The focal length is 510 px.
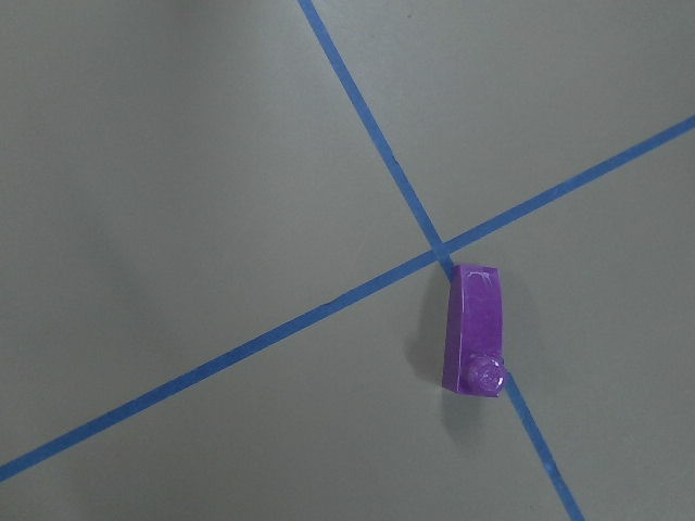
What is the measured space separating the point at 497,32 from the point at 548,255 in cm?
19.5

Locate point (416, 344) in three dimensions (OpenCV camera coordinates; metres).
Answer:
(0.053, 0.063, 0.393)

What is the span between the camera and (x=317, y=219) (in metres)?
0.40

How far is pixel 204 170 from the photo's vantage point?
0.40 m

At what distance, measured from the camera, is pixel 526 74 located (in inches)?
16.85

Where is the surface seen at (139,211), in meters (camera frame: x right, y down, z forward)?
(-0.160, -0.040, 0.388)

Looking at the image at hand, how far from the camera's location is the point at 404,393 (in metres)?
0.39

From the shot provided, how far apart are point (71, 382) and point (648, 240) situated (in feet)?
1.53

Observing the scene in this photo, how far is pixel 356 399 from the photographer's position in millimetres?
385

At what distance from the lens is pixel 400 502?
37.9 centimetres

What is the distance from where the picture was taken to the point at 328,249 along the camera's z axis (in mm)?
397

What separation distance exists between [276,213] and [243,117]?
0.269 ft

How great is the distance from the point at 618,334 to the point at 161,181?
383 millimetres

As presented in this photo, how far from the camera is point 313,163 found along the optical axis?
15.90 inches

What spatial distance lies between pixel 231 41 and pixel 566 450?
0.42 meters

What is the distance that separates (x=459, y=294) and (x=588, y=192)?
15.0cm

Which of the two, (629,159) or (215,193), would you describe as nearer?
(215,193)

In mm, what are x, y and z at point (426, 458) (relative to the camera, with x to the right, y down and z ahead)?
(59, 148, 384)

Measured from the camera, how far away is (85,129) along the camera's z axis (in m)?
0.39

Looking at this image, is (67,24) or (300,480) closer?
(300,480)
